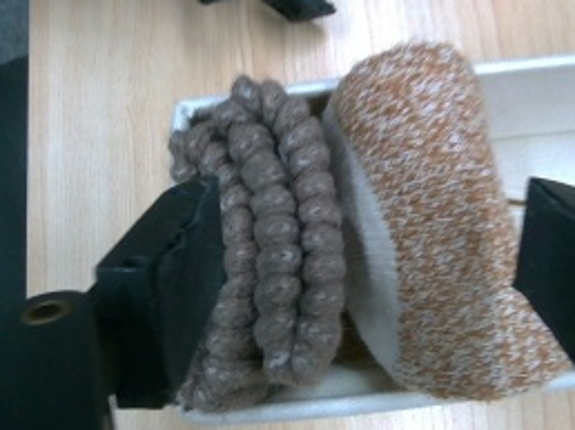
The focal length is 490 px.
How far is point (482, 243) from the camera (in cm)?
12.8
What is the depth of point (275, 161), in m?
0.142
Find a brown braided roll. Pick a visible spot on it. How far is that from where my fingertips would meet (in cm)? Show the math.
Where the fingertips would meet: pixel (366, 215), depth ≈ 11.2 cm
Brown braided roll: pixel (252, 143), depth ≈ 14.2 cm
Forward = object depth − fingertip depth = 14.2 − 11.2 = 3.0 cm
Right of the fingertips ≈ -3.1 cm
Down from the fingertips ≈ -1.9 cm
Distance = √(forward² + right² + down²) = √(3.0² + (-3.1)² + (-1.9)²) = 4.7 cm
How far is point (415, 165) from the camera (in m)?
0.131
